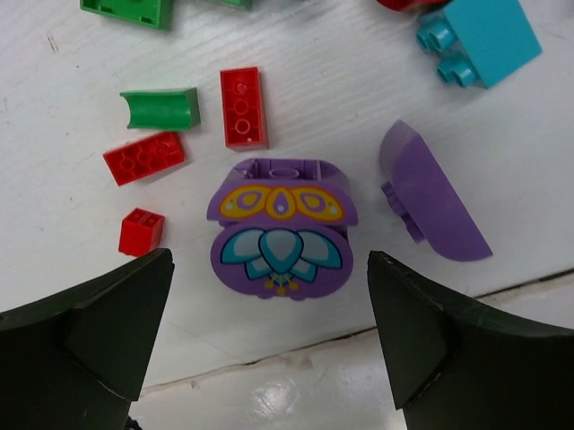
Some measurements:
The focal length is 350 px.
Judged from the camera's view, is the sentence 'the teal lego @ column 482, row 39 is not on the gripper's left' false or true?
true
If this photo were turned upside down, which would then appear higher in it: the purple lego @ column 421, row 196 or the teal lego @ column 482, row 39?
the purple lego
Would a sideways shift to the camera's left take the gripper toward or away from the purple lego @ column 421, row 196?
away from
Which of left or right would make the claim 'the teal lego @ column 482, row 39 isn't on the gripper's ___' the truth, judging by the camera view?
left
